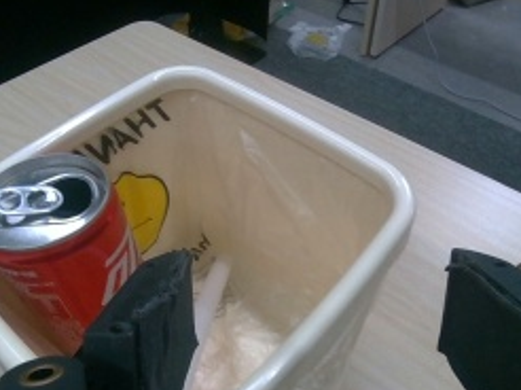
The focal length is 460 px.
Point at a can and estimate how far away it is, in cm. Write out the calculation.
Location: (56, 253)
Endpoints: (12, 282), (118, 197)
Size in pixels = √((118 − 12)² + (282 − 197)²) = 136 px
Actual size ≈ 5.2 cm
Distance = focal length × actual size / size in pixels = 460 × 5.2 / 136 = 17.6 cm
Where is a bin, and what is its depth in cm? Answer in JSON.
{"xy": [358, 270], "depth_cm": 16.7}
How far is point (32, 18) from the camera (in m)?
0.841
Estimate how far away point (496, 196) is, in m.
0.401
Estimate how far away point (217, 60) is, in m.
0.520
